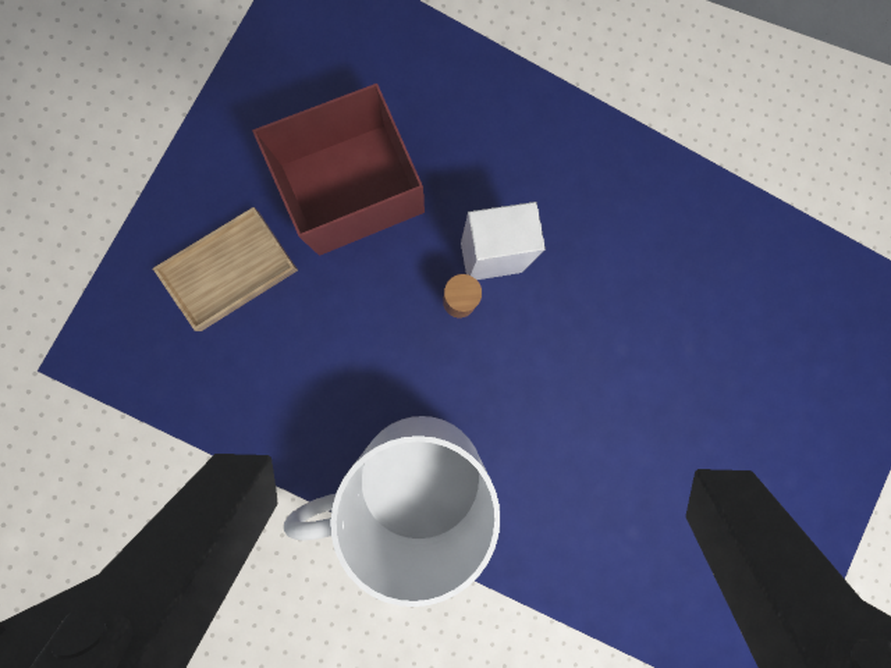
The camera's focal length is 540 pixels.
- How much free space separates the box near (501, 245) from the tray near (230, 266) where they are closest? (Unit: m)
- 0.12 m.
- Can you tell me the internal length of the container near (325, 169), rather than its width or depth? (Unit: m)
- 0.08 m.
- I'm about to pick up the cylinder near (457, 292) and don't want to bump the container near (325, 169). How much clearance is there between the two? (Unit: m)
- 0.06 m.
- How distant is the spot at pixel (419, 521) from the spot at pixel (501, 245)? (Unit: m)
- 0.21 m.
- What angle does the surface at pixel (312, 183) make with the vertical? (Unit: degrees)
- 90 deg.
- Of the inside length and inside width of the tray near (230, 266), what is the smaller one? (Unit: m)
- 0.05 m.
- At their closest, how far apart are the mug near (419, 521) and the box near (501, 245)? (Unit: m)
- 0.11 m.
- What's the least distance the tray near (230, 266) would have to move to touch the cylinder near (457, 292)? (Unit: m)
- 0.11 m.
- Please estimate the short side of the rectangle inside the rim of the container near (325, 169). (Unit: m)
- 0.07 m.
